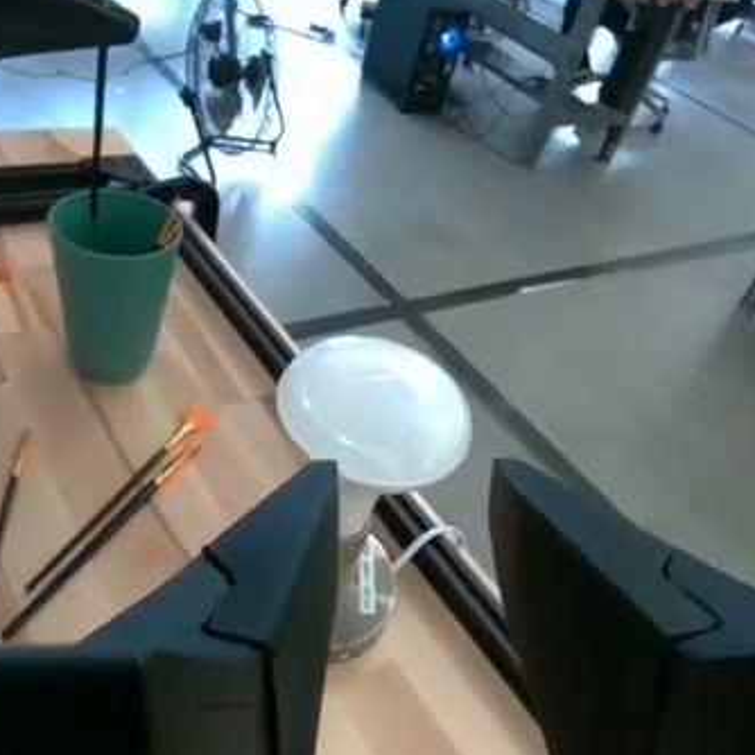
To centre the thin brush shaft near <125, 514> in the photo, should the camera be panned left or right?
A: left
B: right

A

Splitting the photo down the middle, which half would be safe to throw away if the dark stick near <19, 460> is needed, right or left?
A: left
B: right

B

